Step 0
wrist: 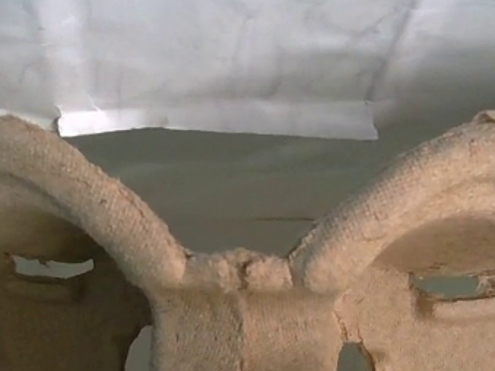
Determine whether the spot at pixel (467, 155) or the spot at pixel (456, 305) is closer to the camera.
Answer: The spot at pixel (467, 155)
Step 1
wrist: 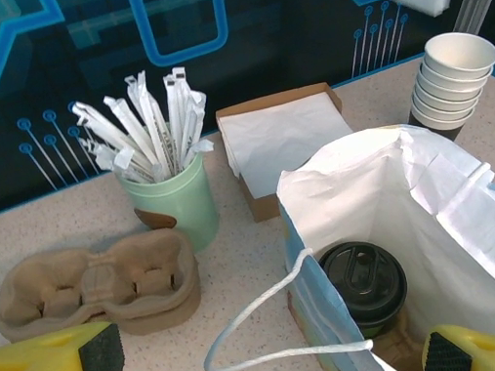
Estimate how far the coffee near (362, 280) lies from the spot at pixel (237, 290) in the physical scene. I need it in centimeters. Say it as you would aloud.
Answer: Twenty centimetres
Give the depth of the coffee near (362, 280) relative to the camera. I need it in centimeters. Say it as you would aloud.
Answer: Thirty-five centimetres
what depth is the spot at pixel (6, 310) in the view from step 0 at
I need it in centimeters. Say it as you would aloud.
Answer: Eleven centimetres
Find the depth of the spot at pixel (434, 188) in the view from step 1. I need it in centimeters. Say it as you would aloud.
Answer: Twenty-nine centimetres
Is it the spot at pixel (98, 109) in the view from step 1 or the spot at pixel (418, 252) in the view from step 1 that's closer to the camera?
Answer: The spot at pixel (418, 252) in the view from step 1
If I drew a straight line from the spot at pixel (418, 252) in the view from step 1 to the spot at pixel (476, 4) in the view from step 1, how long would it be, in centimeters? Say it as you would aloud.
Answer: Sixty-eight centimetres
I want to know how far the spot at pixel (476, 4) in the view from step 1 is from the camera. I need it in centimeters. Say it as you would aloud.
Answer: Seventy-seven centimetres
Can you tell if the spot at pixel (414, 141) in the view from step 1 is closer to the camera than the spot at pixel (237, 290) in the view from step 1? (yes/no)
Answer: Yes
